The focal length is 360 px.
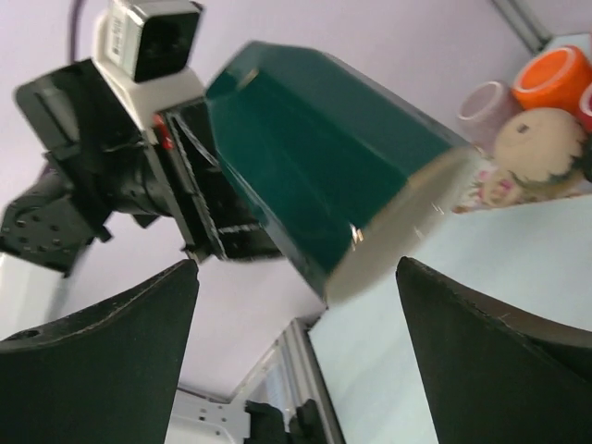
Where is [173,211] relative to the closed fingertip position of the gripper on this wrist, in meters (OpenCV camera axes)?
(-0.079, -0.025, 0.080)

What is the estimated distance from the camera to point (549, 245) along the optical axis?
43.3 cm

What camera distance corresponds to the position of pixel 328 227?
0.120 metres

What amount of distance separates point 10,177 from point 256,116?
0.663m

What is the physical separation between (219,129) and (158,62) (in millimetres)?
94

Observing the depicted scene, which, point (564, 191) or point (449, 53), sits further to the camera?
point (449, 53)

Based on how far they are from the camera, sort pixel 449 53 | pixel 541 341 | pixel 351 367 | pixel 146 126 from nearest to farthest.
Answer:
pixel 541 341 < pixel 146 126 < pixel 351 367 < pixel 449 53

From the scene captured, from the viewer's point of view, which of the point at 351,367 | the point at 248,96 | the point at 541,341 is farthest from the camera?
the point at 351,367

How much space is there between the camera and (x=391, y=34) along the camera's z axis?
2.058 feet

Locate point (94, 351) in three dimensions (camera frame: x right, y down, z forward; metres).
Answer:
(-0.043, 0.027, 0.075)

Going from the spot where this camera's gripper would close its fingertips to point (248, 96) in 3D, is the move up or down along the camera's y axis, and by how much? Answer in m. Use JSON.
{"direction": "up", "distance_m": 0.069}

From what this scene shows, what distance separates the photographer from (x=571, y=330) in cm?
7.5

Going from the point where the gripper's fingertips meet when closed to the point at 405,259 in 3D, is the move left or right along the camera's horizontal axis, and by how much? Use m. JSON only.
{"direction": "right", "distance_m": 0.043}

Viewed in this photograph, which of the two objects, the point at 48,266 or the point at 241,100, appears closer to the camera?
the point at 241,100

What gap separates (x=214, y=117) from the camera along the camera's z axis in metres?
0.157

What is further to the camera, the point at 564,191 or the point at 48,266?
the point at 564,191

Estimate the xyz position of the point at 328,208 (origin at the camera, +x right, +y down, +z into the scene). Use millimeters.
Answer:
(9, -5, 120)

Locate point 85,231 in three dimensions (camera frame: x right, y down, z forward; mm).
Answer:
(-163, 6, 272)

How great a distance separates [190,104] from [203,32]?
44.2cm

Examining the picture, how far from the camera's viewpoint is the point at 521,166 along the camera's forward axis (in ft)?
1.424

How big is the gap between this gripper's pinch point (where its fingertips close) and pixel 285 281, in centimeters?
63.8

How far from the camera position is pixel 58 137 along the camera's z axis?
0.253 meters

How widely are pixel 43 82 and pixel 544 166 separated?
0.491m

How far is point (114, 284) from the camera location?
697 millimetres

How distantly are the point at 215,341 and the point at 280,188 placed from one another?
2.458 feet

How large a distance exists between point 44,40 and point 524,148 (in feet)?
2.268

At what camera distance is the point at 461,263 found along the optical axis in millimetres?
526
